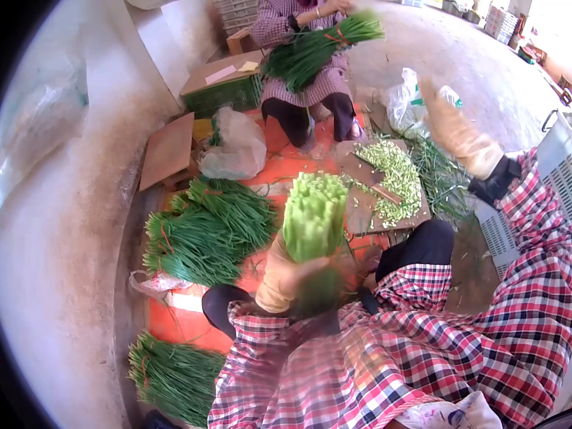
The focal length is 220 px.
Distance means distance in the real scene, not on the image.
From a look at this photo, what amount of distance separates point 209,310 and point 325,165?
835mm

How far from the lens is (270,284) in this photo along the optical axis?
1.131ft

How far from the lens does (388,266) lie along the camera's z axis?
584 mm

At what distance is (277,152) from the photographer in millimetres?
1133

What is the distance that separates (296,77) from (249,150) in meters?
0.419

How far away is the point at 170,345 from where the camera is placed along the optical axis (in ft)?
2.432

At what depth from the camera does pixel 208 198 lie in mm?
961

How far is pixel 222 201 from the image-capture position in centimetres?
90.9

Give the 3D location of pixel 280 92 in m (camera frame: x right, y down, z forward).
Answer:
(-0.035, -0.466, 0.751)

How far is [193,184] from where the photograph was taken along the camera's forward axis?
1009 mm

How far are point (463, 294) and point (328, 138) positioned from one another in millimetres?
1016

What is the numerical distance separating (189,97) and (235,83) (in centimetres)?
35.1

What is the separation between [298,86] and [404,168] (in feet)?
1.828

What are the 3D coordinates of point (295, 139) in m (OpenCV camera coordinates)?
(0.042, -0.378, 1.074)

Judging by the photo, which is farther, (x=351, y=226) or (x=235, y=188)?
(x=235, y=188)

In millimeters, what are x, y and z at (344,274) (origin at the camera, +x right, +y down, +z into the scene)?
(224, 237, 814)

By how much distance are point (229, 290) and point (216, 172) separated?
685 millimetres

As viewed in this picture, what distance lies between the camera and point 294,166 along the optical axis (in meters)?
1.051

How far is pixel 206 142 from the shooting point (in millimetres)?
1264

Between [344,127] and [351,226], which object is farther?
[344,127]
